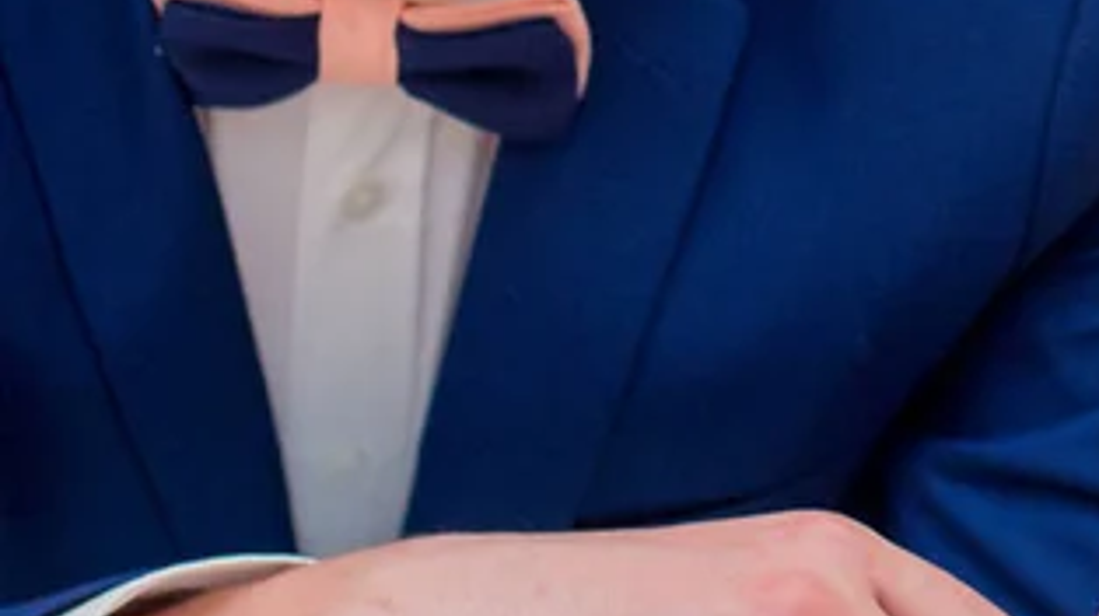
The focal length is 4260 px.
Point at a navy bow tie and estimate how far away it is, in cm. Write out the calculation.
Pixel: (376, 50)
Endpoints: (162, 26), (589, 71)
Size in pixels = √((589 - 162)² + (71 - 26)²) = 429 px
Real size ≈ 10.8 cm
Distance = focal length × real size / size in pixels = 4260 × 10.8 / 429 = 107.2 cm
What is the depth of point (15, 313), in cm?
108.4
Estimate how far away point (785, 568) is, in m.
1.032
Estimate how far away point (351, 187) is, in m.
1.109
